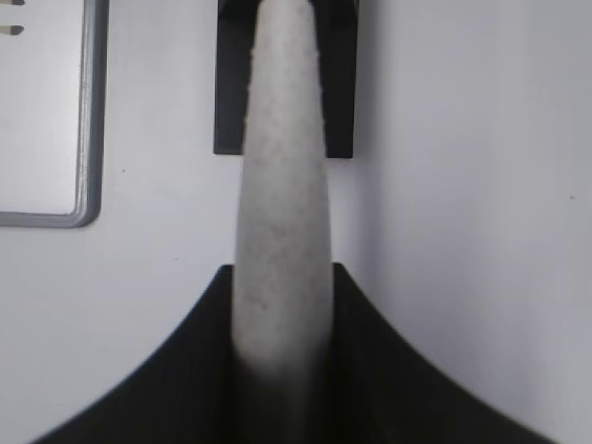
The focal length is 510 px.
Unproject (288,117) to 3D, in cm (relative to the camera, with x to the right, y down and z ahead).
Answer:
(-0.1, -1.9, 9.2)

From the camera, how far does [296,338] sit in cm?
8.8

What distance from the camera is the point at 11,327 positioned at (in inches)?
11.39

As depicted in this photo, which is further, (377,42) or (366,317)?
(377,42)

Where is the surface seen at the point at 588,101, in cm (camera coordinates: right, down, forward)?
(16.6, -6.9, 29.5)

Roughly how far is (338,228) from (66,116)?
0.162m

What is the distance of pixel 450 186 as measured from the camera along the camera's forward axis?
295mm

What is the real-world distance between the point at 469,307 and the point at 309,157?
0.239m

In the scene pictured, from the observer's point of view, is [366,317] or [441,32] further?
[441,32]

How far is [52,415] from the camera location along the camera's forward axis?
0.295 m

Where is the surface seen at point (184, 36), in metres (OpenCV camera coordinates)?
(-0.062, -0.103, 0.281)

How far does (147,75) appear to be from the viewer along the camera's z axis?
0.924 feet

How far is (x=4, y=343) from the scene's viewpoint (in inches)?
11.41

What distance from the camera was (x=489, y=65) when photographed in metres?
0.290

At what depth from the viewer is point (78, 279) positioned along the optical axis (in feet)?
0.949

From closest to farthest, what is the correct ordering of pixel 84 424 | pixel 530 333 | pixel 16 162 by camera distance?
pixel 84 424 < pixel 16 162 < pixel 530 333

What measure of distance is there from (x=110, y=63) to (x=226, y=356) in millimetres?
241

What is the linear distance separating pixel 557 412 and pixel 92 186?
11.65 inches

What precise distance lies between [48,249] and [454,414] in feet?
0.889

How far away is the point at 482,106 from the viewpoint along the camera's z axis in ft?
0.959

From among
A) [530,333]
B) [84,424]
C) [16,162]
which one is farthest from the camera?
[530,333]

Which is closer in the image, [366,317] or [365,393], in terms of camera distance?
[365,393]
